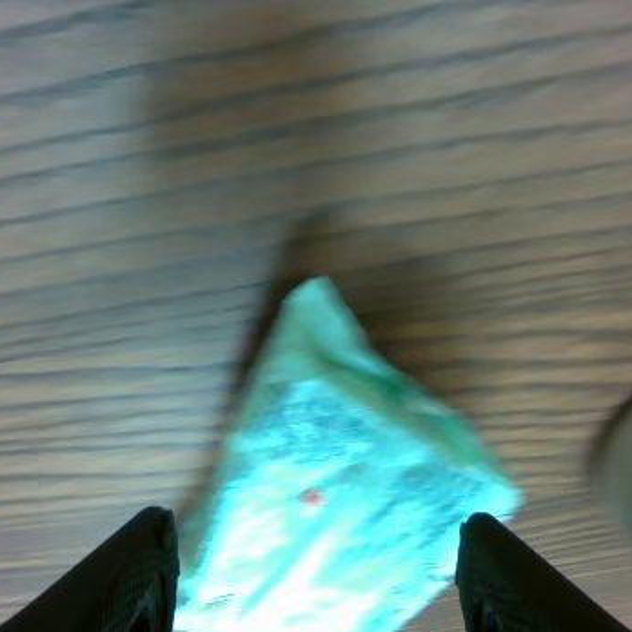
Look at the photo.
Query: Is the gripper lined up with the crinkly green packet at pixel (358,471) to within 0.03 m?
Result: Yes.
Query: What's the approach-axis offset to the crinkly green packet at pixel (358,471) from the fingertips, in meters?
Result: 0.032 m forward.
